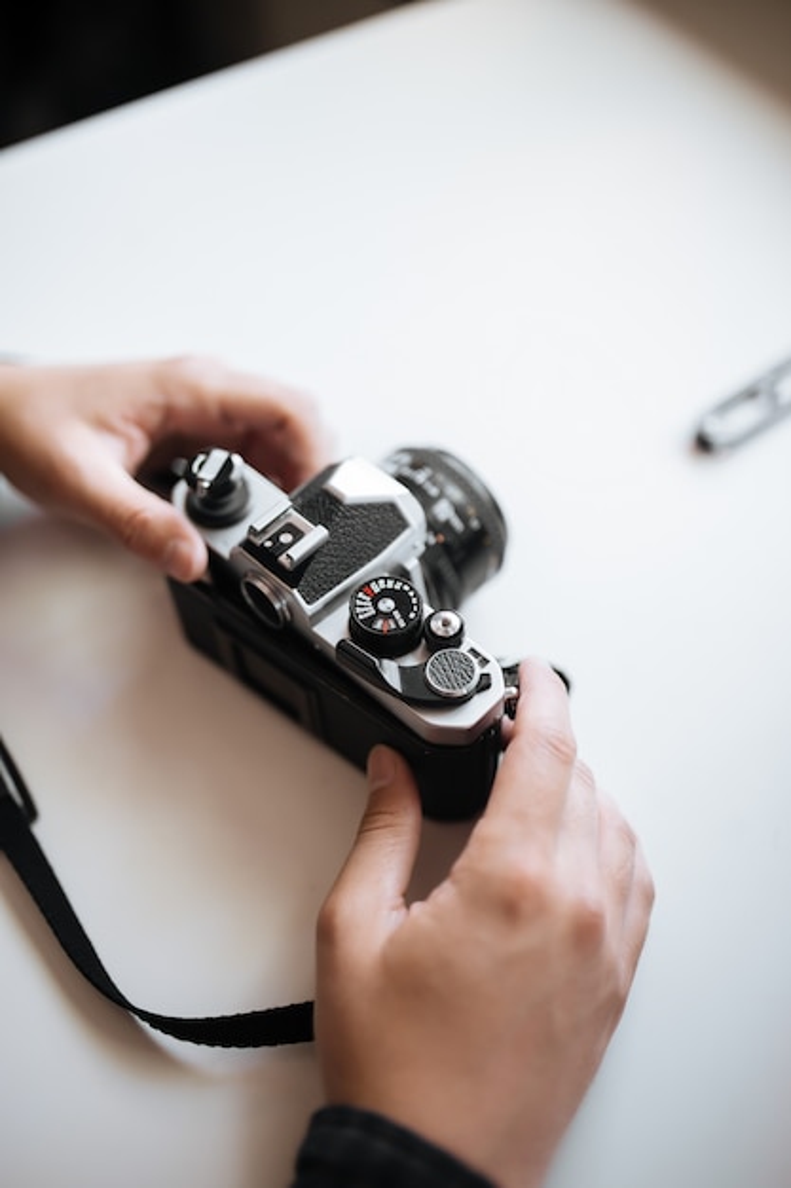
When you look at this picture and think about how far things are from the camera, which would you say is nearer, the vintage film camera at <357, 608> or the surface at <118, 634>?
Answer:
vintage film camera at <357, 608>
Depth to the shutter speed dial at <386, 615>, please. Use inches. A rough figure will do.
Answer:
19
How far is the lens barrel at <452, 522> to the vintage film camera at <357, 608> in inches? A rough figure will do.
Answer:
2
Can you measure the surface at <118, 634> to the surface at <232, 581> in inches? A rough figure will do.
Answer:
3
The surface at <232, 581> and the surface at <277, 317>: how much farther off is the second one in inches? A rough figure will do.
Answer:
5
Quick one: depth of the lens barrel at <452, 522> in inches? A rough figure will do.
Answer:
21
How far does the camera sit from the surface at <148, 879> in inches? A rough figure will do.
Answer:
21
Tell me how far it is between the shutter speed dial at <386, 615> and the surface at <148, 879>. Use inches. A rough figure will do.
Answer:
4
